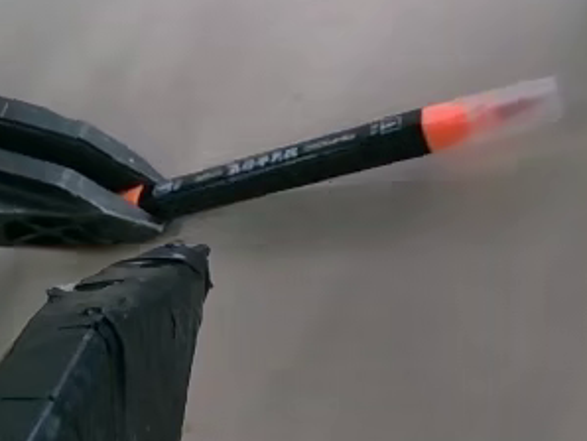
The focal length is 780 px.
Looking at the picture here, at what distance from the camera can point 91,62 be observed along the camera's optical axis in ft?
0.924

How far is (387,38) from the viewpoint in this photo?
23.3cm

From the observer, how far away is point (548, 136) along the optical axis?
7.56 inches

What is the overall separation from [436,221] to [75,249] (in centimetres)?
10.3

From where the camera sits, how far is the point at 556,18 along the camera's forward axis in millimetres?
214

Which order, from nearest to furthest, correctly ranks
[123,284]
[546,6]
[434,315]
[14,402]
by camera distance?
[14,402] < [123,284] < [434,315] < [546,6]

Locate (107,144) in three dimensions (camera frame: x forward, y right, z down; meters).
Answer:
(0.222, -0.051, -0.021)

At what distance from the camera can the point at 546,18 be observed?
215mm

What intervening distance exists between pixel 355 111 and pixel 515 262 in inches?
2.73

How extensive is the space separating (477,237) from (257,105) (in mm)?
85

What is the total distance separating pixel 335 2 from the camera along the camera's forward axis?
252 millimetres

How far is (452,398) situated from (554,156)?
0.067 metres

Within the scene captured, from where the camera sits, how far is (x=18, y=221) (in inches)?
8.04

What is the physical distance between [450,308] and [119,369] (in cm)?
11.4

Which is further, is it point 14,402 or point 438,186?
point 438,186

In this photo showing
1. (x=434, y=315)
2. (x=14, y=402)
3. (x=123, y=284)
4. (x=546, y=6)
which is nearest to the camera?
(x=14, y=402)

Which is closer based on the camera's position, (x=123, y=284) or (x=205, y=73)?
(x=123, y=284)

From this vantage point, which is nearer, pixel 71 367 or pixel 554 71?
pixel 71 367

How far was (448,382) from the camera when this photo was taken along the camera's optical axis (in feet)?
0.549

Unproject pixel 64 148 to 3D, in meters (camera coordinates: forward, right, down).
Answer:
(0.217, -0.061, -0.019)

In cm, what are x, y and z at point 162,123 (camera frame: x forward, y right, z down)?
(24.8, -4.0, -3.0)

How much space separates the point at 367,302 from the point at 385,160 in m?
0.037

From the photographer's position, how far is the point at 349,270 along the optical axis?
0.193 metres
